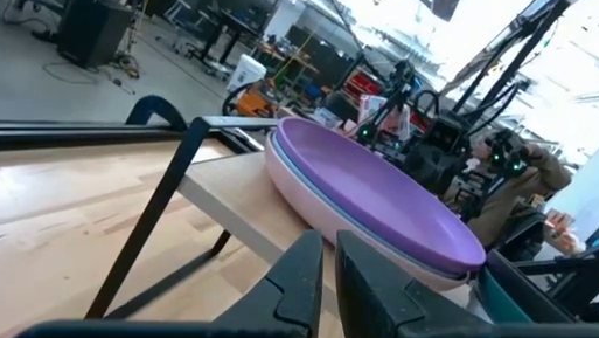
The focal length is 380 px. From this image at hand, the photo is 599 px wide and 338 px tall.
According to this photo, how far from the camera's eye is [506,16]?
4.578 metres

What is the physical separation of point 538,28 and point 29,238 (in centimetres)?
220.9

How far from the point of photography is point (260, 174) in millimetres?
294

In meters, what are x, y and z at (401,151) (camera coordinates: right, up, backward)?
(0.162, 0.028, -0.606)

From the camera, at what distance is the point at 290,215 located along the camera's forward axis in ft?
0.847

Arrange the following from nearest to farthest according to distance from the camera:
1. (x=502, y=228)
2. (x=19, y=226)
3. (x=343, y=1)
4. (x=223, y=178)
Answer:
(x=223, y=178)
(x=19, y=226)
(x=502, y=228)
(x=343, y=1)

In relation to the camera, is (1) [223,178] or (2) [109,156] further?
(2) [109,156]

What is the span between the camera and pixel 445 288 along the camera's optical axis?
0.242 meters

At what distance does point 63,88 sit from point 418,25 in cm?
416.0

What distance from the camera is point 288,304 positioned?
0.062 m

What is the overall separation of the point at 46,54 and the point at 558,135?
5.483 metres

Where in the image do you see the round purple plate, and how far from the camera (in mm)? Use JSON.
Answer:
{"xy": [389, 197], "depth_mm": 345}

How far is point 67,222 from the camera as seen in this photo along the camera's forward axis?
345 millimetres

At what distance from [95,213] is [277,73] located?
513.9 centimetres

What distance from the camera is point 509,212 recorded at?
1930 mm

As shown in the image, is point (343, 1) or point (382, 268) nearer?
point (382, 268)

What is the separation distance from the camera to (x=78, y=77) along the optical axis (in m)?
3.200

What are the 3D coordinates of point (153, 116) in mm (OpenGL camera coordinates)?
(-263, 94, -683)
